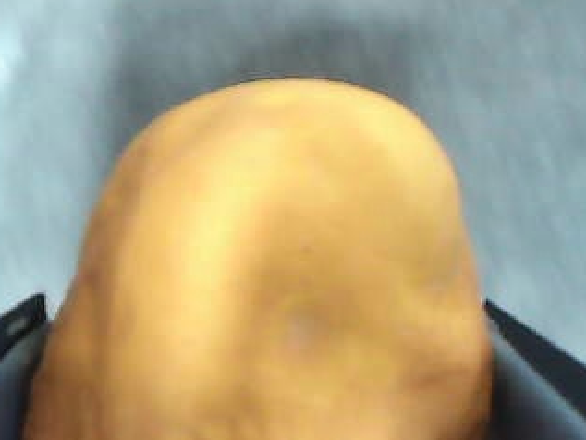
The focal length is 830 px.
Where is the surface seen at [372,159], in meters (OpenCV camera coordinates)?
(0.010, -0.007, 0.101)

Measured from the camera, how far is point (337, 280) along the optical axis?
95mm

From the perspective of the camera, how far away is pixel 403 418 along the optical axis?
9.5 centimetres

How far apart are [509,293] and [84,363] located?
85mm

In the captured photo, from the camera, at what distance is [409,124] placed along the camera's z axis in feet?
0.36

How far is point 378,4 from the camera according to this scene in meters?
0.15

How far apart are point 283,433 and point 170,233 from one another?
25mm

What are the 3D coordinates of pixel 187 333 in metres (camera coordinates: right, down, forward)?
(-0.011, 0.012, 0.091)

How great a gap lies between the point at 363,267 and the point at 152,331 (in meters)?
0.03

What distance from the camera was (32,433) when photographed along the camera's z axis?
109 mm

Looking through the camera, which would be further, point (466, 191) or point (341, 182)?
point (466, 191)

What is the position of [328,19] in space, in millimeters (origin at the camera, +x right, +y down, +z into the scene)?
(6, -36, 149)

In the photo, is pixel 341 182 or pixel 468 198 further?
pixel 468 198

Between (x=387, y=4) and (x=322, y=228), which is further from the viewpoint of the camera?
(x=387, y=4)

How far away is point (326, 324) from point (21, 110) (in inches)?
3.41

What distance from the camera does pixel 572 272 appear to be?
15.5 centimetres

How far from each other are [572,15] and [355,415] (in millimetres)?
91

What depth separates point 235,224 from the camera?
9.4cm

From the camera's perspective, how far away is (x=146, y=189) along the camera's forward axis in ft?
0.34

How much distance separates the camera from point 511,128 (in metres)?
0.15
